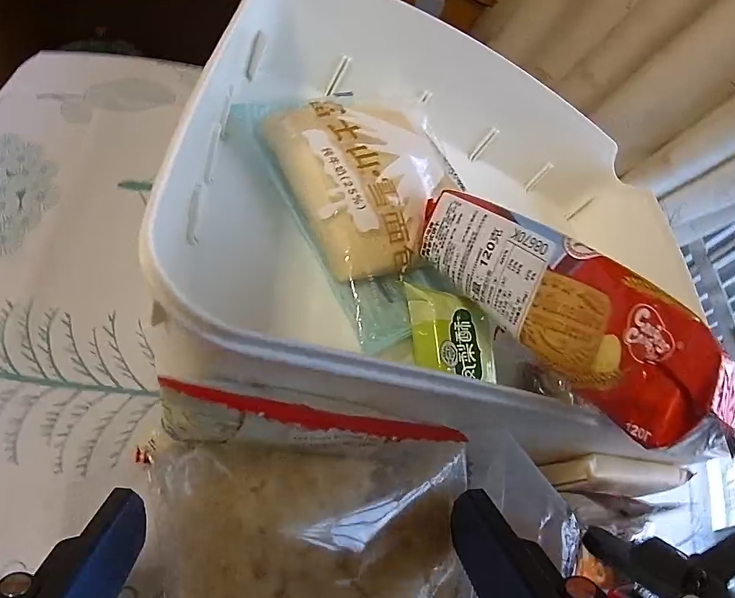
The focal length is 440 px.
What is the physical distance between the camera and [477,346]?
0.639 ft

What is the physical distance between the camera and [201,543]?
79mm

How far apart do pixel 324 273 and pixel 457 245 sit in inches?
2.39

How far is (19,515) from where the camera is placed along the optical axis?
98 mm

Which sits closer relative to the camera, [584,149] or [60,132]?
[60,132]

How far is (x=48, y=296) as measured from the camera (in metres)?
0.139

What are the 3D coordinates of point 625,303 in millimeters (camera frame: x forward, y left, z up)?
(117, -77, 2)

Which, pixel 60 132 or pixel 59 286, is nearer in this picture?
pixel 59 286

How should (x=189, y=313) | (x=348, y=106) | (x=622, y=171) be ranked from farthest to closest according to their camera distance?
(x=622, y=171) → (x=348, y=106) → (x=189, y=313)

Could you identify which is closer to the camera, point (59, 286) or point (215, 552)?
point (215, 552)

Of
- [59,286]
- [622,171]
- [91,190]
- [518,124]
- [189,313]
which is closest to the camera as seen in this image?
[189,313]

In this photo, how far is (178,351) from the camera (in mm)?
77

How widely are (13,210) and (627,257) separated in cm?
39.6

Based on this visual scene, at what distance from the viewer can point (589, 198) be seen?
0.353m

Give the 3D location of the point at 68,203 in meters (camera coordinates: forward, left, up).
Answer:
(0.162, 0.129, 0.049)

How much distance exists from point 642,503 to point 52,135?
37.2cm

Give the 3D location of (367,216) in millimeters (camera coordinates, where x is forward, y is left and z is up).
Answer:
(196, -1, 37)

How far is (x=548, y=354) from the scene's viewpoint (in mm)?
142

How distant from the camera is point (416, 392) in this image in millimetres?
91

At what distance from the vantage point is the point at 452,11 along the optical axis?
1.985ft

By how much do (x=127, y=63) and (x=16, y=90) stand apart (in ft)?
0.239

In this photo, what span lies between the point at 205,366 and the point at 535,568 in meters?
0.077

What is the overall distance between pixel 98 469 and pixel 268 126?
0.597 feet
